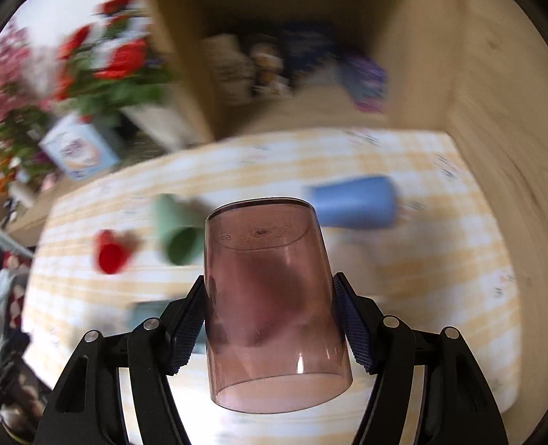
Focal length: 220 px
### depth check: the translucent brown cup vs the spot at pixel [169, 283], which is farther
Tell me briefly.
It would be the spot at pixel [169, 283].

